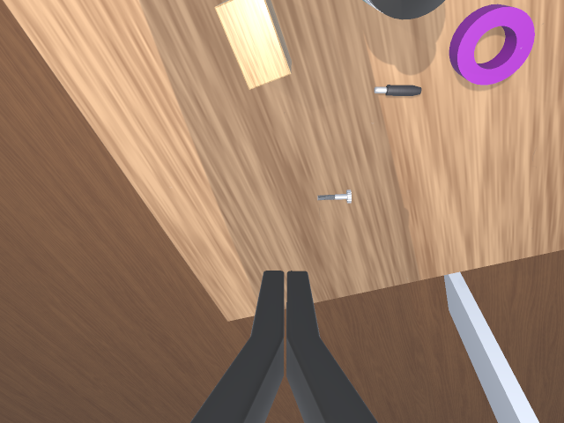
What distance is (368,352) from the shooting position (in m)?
2.12

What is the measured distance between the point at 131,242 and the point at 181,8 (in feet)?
5.08

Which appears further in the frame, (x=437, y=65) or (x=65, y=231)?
(x=65, y=231)

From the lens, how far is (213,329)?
6.686 feet

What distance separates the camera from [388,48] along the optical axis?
11.97 inches

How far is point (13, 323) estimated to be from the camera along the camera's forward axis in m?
2.06

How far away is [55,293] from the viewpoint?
1900mm

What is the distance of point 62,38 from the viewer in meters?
0.31

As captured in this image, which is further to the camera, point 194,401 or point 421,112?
point 194,401

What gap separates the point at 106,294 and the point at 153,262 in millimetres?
394

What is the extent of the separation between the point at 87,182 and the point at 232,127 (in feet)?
4.49

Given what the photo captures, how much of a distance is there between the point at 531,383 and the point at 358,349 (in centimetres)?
118.9

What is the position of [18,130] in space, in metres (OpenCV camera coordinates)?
(-1.006, -0.308, 1.358)

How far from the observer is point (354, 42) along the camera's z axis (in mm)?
302

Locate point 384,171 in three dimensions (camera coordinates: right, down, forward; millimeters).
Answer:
(108, -42, 373)

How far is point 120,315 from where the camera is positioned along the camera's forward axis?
6.538 feet

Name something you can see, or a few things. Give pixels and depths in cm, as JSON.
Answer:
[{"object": "block", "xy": [256, 40], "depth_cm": 26.2}, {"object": "bolt", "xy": [337, 196], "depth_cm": 38.2}, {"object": "plug", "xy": [398, 90], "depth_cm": 31.5}]

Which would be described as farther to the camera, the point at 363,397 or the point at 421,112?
the point at 363,397
